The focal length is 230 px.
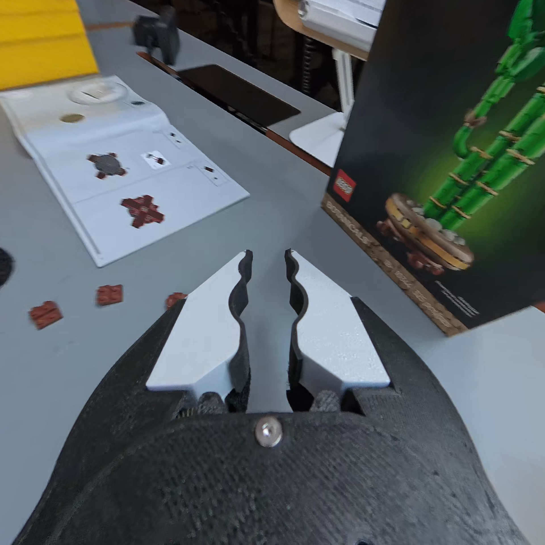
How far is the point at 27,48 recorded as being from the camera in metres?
0.339

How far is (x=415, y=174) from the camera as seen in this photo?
6.71 inches

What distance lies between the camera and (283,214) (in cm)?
27.3

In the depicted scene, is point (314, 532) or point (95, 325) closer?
point (314, 532)

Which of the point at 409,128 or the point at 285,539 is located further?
the point at 409,128

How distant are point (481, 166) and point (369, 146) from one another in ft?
0.272

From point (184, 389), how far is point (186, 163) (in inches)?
12.27

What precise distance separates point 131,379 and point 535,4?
0.213 metres

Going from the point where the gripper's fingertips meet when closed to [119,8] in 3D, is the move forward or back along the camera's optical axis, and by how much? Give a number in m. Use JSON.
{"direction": "forward", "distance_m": 0.458}

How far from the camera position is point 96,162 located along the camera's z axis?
286 millimetres

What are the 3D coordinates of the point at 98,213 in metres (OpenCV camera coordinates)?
(-0.186, -0.063, 0.244)

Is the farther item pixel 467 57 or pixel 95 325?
pixel 95 325

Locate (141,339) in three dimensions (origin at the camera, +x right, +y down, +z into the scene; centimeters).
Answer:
(-4.4, 2.3, 7.7)

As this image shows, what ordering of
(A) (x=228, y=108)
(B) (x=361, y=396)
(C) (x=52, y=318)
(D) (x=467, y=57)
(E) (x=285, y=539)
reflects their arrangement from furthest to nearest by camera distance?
(A) (x=228, y=108) → (C) (x=52, y=318) → (D) (x=467, y=57) → (B) (x=361, y=396) → (E) (x=285, y=539)

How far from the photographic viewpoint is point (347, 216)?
25.2cm

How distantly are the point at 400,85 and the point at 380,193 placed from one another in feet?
0.245

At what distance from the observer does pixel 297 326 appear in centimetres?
8.2

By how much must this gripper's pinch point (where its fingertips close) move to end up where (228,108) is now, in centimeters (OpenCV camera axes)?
(-7.6, -28.1, 25.6)

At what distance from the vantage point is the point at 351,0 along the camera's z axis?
0.216m

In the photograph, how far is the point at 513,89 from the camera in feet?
0.370

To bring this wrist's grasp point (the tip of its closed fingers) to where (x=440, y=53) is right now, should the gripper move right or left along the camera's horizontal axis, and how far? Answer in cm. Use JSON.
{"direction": "right", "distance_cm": 9.7}

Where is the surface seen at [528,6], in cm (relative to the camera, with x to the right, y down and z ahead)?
(11.1, -11.6, 9.9)

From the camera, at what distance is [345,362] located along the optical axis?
0.069 meters

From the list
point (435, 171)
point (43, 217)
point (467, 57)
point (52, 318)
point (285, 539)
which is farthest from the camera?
point (43, 217)

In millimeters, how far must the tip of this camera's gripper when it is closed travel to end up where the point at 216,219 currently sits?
130

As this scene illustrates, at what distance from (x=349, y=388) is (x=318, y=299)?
0.037m

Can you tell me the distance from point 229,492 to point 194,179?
30.7 centimetres
